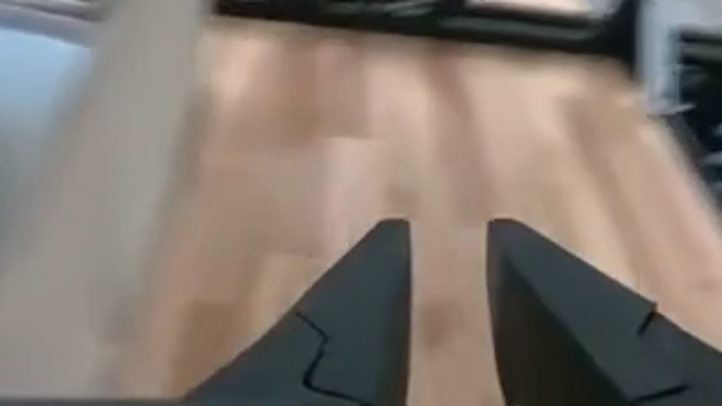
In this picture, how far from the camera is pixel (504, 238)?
Approx. 0.099m

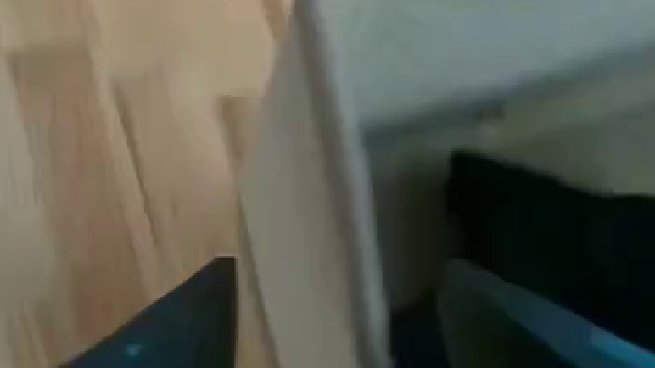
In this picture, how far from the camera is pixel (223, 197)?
Approx. 0.281m

